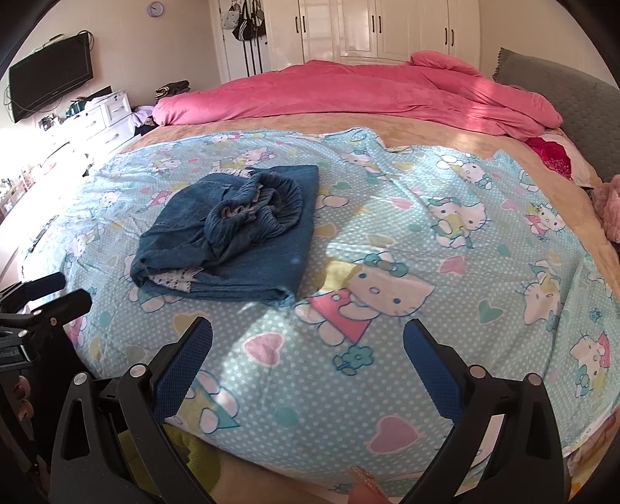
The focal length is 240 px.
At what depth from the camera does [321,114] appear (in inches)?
25.32

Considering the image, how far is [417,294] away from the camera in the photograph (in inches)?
7.47

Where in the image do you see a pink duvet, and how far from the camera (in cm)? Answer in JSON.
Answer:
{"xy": [348, 92], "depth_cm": 63.3}

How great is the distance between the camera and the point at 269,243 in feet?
0.748

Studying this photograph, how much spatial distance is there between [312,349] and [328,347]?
0.012 m

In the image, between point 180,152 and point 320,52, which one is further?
point 320,52

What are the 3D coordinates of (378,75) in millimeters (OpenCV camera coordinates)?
(319, -814, 815)

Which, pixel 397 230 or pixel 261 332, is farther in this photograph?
pixel 397 230

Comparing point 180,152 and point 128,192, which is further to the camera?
point 180,152

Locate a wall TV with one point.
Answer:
[50,85]

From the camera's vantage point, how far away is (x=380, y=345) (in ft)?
0.525

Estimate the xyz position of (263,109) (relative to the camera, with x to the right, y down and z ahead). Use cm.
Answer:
(-14.6, -48.2, 67.2)

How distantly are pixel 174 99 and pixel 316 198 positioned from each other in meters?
0.913

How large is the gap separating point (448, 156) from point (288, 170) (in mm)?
319

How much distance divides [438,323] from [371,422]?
0.094m

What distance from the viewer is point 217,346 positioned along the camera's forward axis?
0.576 feet

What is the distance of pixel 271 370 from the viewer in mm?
158

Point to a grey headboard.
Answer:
(573, 116)

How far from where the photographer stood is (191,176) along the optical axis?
40.9 cm

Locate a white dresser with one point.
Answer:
[97, 120]

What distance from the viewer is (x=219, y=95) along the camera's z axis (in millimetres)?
692
